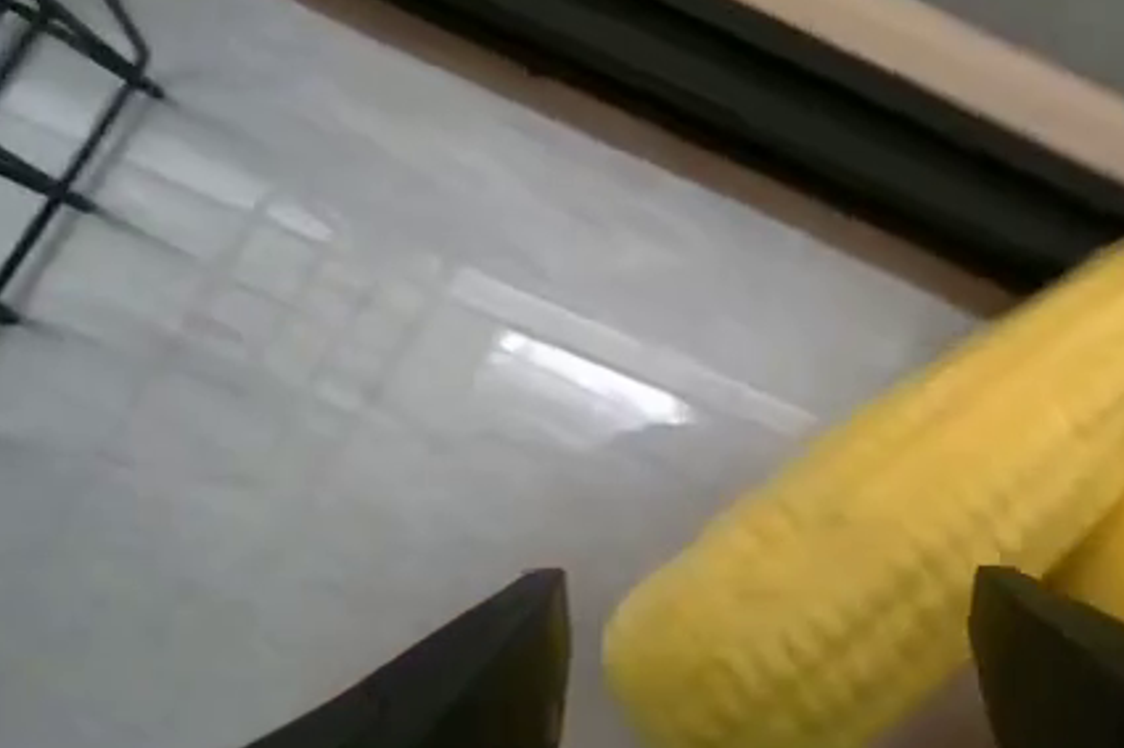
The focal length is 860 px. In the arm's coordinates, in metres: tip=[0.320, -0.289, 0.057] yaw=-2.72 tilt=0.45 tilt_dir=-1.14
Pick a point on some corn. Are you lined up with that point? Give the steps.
Corn: pixel (784, 640)
Spot straight below the gripper: (763, 600)
Gap right in the picture: about 0.003 m
Gap up in the picture: about -0.006 m
Picture right, in the arm's axes = (cos(yaw), sin(yaw)) = (cos(-2.72), sin(-2.72)) = (-0.912, -0.409)
Picture up, in the arm's axes = (-sin(yaw), cos(yaw)) = (0.409, -0.912)
Move = gap right * picture right + gap up * picture up = 0.003 * (-0.912, -0.409) + (-0.006) * (0.409, -0.912) = (-0.005, 0.004) m
Target = tip + move = (0.320, -0.289) + (-0.005, 0.004) = (0.315, -0.285) m
Distance to move = sqrt((-0.005)^2 + 0.004^2) = 0.006 m
Lined up (within 0.02 m)? 0.006 < 0.02, so yes
